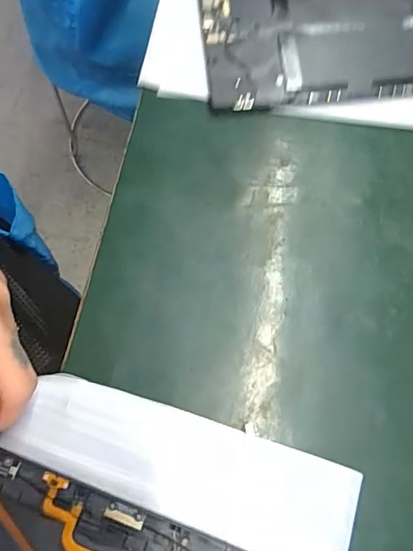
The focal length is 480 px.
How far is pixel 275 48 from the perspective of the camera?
0.350 metres

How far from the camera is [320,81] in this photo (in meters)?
0.343

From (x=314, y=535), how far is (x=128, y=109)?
682 millimetres

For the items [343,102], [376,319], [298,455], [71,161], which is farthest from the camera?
[71,161]

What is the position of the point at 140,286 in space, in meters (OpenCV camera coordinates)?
(-0.041, 0.006, 0.302)

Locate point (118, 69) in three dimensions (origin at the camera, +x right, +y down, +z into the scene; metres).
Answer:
(-0.125, -0.293, 0.651)

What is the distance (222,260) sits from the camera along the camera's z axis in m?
0.307

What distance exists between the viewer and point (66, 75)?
0.758 meters

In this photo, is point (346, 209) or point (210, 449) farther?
point (346, 209)

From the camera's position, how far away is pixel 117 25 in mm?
589

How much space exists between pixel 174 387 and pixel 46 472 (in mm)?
77

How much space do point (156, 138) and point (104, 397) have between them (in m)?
0.174

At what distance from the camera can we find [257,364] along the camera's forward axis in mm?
289

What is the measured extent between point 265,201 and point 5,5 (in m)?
1.349

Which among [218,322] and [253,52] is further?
[253,52]

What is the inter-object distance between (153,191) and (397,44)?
0.724ft

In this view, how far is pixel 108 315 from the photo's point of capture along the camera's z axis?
298mm

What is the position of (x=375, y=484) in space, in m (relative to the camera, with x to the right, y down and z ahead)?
(0.090, 0.110, 0.270)

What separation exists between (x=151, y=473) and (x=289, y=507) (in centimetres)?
7.3

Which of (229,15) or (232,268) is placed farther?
(229,15)

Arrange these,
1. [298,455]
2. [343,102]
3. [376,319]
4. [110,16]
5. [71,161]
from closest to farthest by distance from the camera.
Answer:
1. [298,455]
2. [376,319]
3. [343,102]
4. [110,16]
5. [71,161]

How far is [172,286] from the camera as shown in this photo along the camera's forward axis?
30.2cm

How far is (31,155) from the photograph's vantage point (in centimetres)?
115.0
